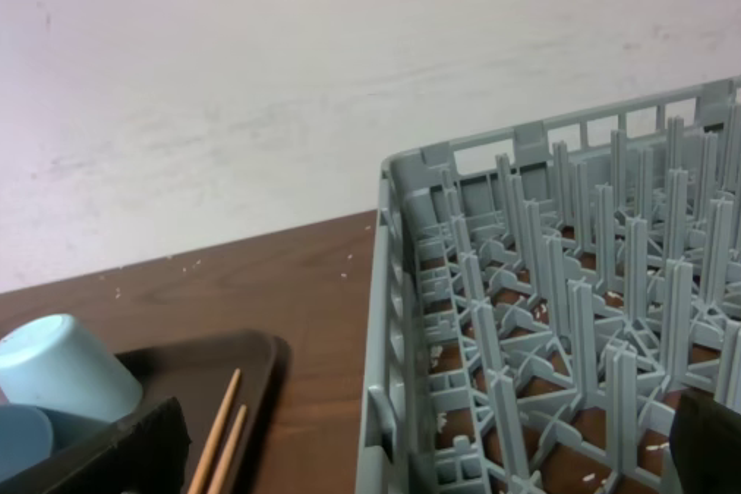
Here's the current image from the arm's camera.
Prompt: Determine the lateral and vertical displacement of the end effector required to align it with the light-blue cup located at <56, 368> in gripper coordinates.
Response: Left by 26.0 centimetres, down by 13.1 centimetres

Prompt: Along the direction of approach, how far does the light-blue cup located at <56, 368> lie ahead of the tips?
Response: Approx. 19.1 centimetres

